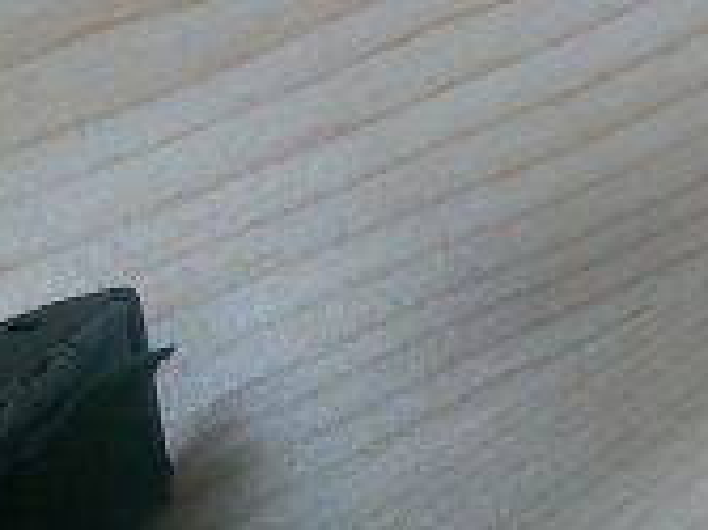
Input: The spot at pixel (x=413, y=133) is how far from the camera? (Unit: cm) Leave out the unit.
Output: 11.7
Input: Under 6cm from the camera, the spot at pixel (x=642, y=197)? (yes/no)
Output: No
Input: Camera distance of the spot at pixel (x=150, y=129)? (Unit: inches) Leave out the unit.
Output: 4.8
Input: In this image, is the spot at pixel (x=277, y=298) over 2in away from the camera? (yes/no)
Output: Yes
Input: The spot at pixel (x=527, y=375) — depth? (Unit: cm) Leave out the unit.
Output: 10.1
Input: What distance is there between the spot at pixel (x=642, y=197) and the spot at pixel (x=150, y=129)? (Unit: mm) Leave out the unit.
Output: 61
